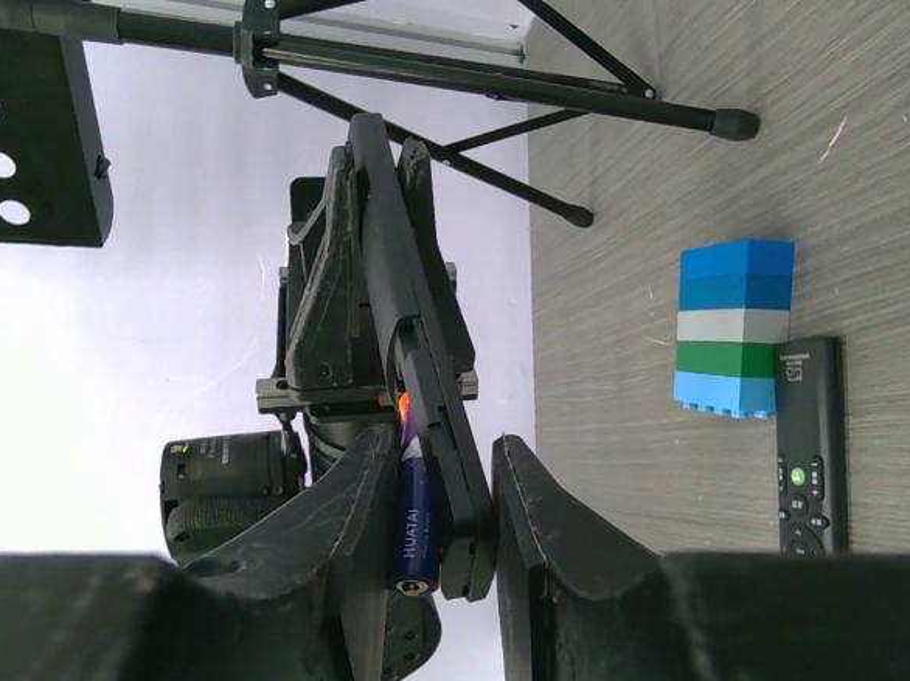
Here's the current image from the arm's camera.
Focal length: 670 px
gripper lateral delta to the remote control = Right by 18 centimetres.
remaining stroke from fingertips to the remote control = 11 centimetres.
